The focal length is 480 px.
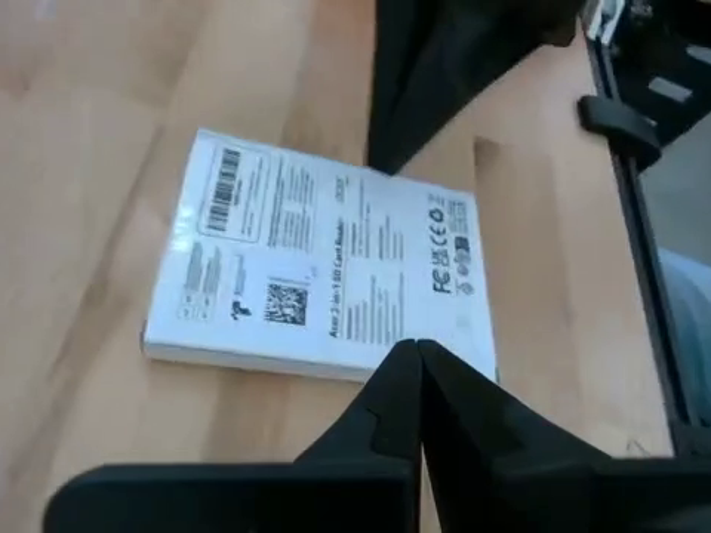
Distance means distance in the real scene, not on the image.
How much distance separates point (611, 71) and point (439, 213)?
0.221 meters

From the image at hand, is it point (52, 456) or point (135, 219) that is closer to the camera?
point (52, 456)

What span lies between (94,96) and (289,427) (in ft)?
0.483

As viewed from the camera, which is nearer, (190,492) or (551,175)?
(190,492)

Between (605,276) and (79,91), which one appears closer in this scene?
(79,91)

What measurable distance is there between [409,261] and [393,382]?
0.101m

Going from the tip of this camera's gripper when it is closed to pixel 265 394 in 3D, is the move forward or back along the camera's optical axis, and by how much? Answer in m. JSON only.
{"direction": "forward", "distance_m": 0.046}

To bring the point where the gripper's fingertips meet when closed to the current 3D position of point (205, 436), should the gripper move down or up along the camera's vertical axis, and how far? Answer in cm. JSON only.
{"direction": "down", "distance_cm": 3.1}

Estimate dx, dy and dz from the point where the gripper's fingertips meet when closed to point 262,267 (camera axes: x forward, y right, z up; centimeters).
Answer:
(5.0, -4.4, 2.0)

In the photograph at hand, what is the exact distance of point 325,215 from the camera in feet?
0.578

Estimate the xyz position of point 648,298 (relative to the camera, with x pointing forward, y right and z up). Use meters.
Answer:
(0.229, 0.143, -0.016)

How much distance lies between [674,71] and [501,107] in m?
0.302

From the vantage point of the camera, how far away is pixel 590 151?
27.1cm

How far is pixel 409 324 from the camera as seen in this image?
0.545 feet

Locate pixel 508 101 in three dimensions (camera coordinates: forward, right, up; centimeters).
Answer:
(27.0, 8.7, 9.4)

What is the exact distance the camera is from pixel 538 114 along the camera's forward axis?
0.272m

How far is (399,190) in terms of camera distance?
193mm

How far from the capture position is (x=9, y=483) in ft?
0.411

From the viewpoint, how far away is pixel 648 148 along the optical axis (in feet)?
0.928

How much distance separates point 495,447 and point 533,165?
0.219 metres

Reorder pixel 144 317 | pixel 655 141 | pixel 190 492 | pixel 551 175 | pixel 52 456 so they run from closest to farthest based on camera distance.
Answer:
pixel 190 492 → pixel 52 456 → pixel 144 317 → pixel 551 175 → pixel 655 141

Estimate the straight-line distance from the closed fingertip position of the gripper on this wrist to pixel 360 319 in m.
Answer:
0.054

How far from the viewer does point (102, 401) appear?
0.461ft

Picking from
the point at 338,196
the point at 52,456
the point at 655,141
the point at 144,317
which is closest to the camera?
the point at 52,456

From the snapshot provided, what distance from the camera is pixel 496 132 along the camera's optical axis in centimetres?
25.4

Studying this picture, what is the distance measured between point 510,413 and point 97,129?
0.593 ft

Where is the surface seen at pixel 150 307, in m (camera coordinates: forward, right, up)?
(0.144, -0.061, -0.012)
